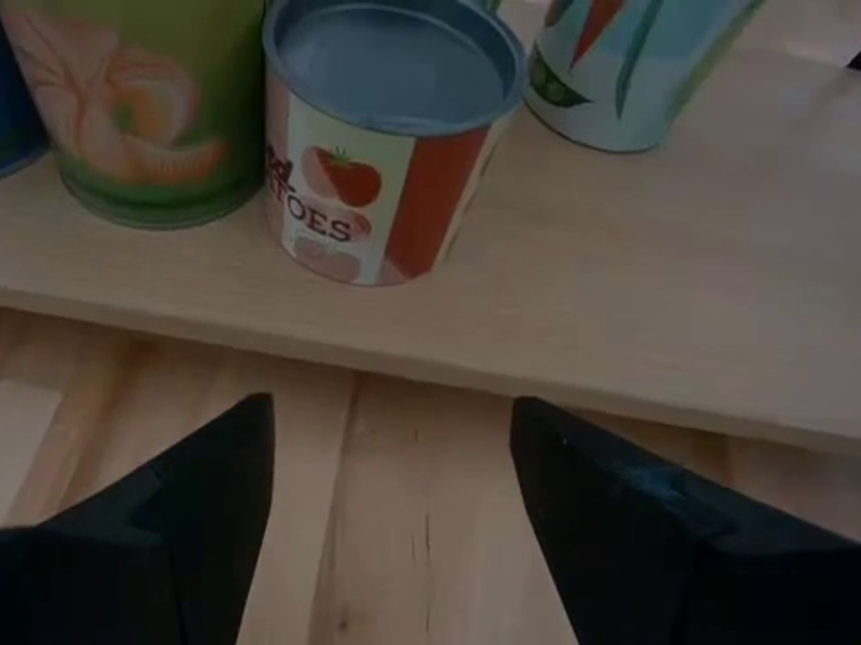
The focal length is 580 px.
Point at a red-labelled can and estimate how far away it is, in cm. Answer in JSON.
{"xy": [390, 133], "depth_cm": 13.0}
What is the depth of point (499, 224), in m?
0.205
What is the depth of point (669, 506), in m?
0.066
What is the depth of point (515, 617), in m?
0.176
